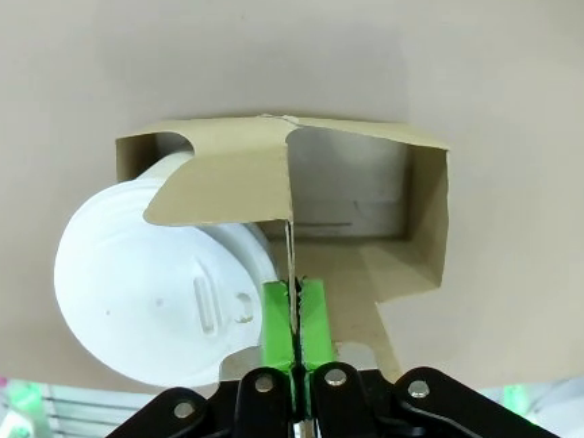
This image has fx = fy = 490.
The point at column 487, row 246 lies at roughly 36 centimetres from the camera.
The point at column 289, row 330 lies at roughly 13 centimetres from the camera.
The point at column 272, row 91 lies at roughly 32 centimetres from the camera.
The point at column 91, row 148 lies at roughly 33 centimetres from the camera.
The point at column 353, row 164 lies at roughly 34 centimetres from the camera.
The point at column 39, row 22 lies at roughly 30 centimetres from the camera.
